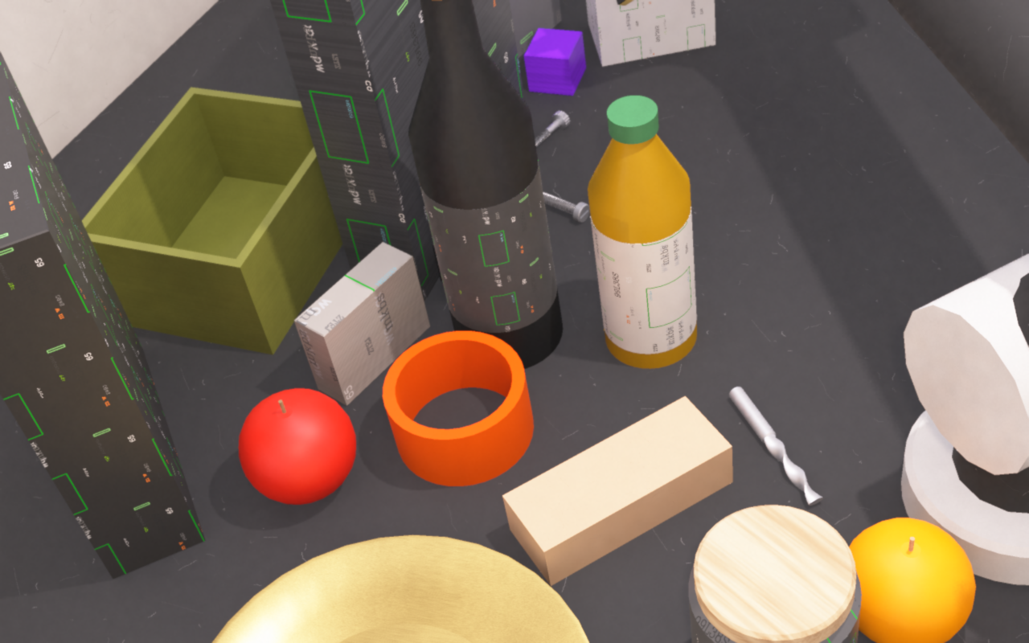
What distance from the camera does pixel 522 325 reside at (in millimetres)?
912

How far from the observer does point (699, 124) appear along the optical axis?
3.611ft

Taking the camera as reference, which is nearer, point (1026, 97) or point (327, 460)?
point (1026, 97)

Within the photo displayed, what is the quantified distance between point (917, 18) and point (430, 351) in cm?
36.8

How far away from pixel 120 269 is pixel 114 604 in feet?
0.812

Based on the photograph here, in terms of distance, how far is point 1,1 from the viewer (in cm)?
110.6

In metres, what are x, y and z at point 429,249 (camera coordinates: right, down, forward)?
(-0.061, -0.052, 0.990)

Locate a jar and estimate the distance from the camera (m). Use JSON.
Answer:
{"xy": [774, 580], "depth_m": 0.681}

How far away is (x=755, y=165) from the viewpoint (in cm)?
105.8

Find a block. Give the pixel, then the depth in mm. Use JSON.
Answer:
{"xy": [555, 61], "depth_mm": 1126}

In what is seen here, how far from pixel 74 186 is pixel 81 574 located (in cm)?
40.5

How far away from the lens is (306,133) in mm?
1056

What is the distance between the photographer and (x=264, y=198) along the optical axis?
110.2cm

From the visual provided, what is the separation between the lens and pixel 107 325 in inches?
31.22

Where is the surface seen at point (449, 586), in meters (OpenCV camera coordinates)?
(-0.038, 0.157, 0.812)

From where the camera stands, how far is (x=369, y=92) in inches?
34.10

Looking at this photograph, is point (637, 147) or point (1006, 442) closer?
point (1006, 442)

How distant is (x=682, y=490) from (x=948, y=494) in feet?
0.504

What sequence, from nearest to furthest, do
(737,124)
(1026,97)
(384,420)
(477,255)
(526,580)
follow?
1. (1026,97)
2. (526,580)
3. (477,255)
4. (384,420)
5. (737,124)
